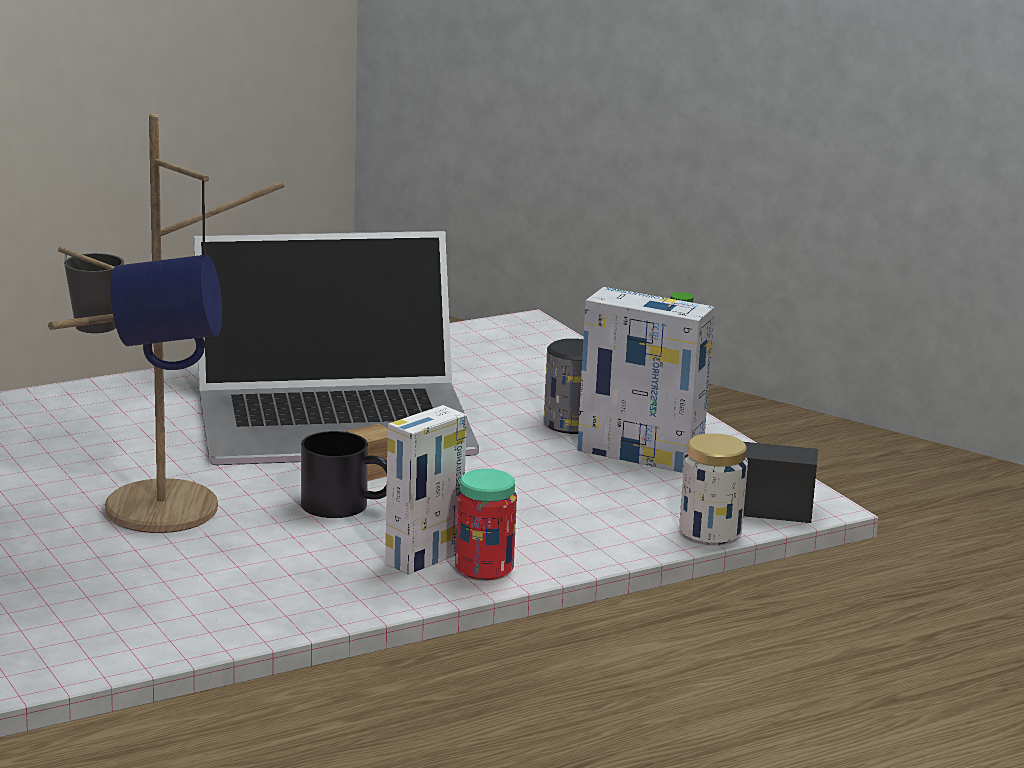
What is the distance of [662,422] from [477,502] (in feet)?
1.347

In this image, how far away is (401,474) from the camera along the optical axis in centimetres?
246.3

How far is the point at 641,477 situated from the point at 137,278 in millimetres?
726

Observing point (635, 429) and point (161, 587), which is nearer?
point (161, 587)

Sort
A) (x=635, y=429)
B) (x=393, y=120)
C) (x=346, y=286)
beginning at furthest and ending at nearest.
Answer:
(x=393, y=120) > (x=346, y=286) > (x=635, y=429)

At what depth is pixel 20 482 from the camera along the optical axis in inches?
105.97

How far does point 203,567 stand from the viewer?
249.5 cm

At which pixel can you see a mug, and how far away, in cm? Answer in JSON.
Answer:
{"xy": [336, 474], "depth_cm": 261.0}

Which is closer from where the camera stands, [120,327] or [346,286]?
[120,327]

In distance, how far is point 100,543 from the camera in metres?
2.542

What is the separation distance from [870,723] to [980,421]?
55.00 inches

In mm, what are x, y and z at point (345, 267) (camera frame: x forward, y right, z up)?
(3015, -228, 160)

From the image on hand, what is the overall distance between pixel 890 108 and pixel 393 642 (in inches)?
122.35

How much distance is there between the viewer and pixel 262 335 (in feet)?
9.796

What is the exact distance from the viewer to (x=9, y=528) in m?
2.570

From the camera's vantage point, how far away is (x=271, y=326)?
2.989 m

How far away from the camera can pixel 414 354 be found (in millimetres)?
3021

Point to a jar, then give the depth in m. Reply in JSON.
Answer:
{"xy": [713, 489], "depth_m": 2.570}

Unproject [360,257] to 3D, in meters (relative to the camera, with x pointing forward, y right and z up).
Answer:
(3.020, -0.208, 0.174)
